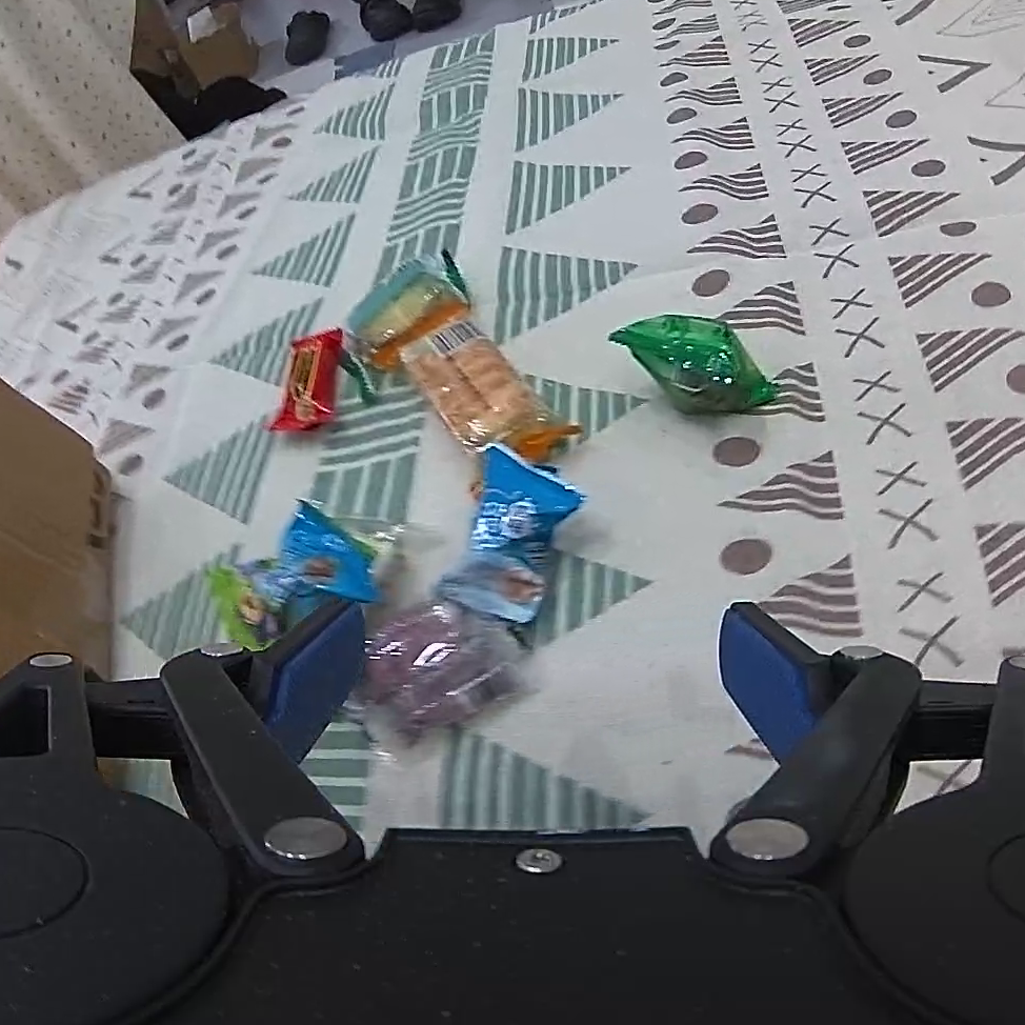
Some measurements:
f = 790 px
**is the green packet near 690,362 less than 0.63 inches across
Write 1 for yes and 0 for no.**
0

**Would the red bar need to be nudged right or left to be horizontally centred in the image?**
Right.

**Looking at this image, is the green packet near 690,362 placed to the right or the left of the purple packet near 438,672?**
Right.

